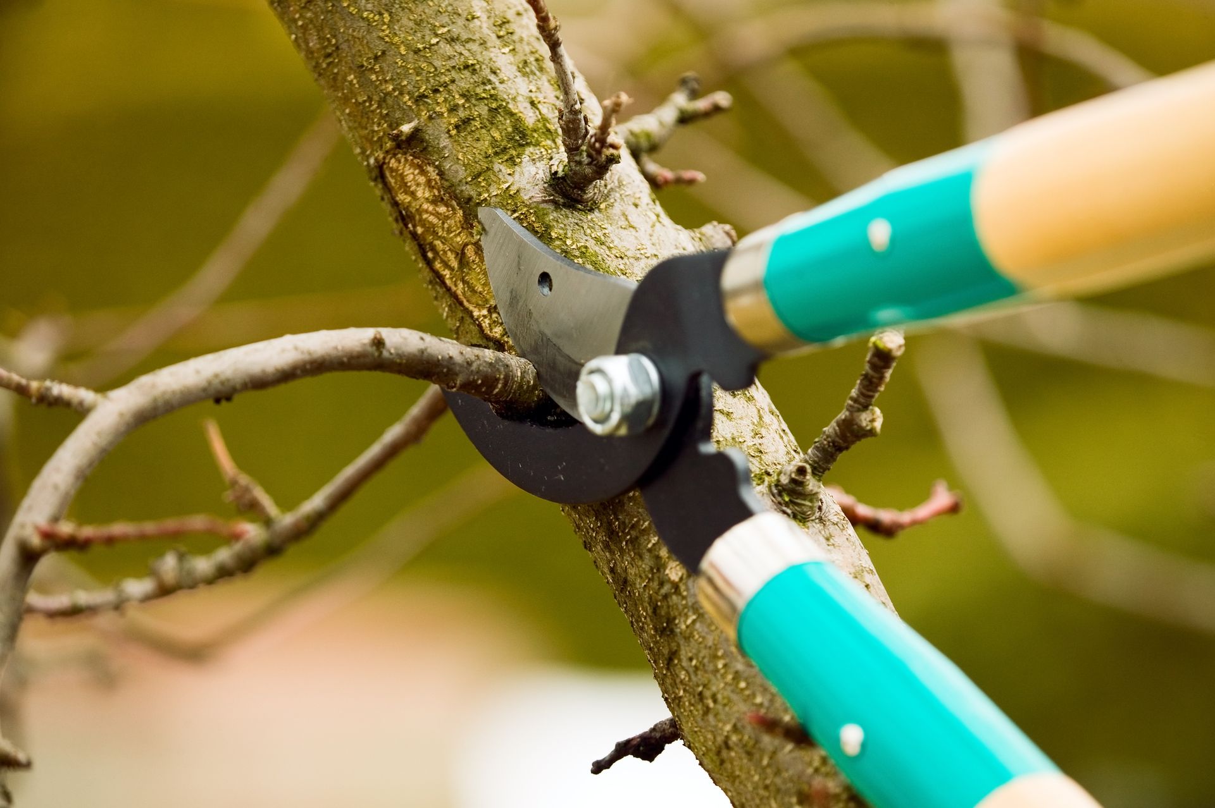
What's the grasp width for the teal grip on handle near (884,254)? Maybe 0.037 m.
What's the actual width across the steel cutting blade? About 0.035 m across.
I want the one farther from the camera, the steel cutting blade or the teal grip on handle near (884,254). The steel cutting blade is more distant.
